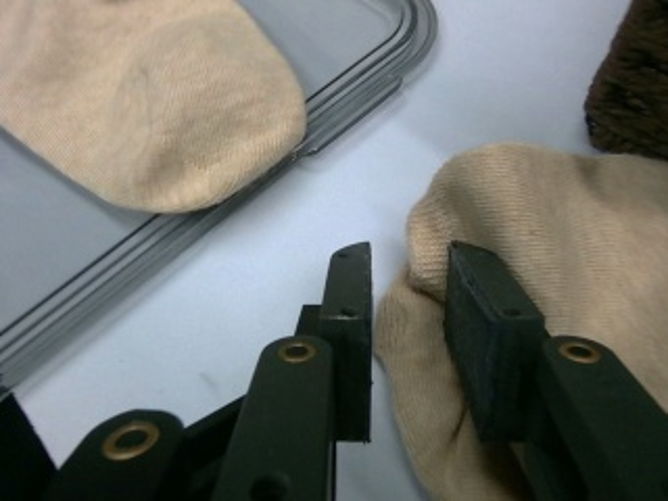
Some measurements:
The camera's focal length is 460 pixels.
the spot at pixel (111,84) depth from viewpoint: 14.7 centimetres
the spot at pixel (406,90) depth from viewpoint: 14.4 centimetres
the spot at pixel (211,180) depth from viewpoint: 12.3 centimetres
the spot at pixel (276,69) depth from viewpoint: 13.6 centimetres
the spot at pixel (631,109) depth from viewpoint: 11.1 centimetres
the spot at pixel (184,395) depth from viewpoint: 10.9 centimetres
the spot at pixel (291,257) distance from viewpoint: 12.3 centimetres
Distance (the spot at pixel (631,109), the spot at pixel (406,90)): 6.5 centimetres
